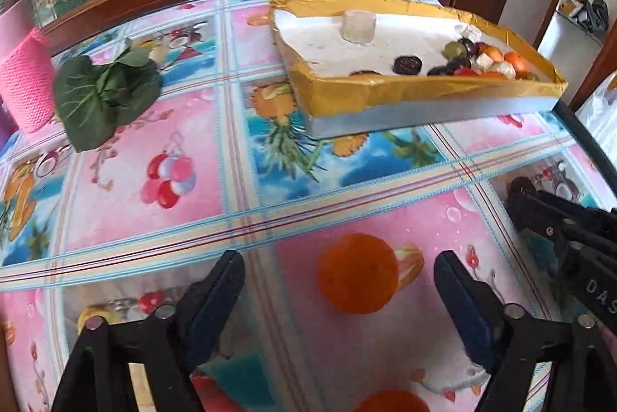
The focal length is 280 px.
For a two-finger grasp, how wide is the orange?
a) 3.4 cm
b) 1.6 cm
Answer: a) 3.4 cm
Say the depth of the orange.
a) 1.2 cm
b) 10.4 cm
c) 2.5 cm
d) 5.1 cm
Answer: b) 10.4 cm
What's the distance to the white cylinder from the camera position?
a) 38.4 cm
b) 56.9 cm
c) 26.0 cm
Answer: c) 26.0 cm
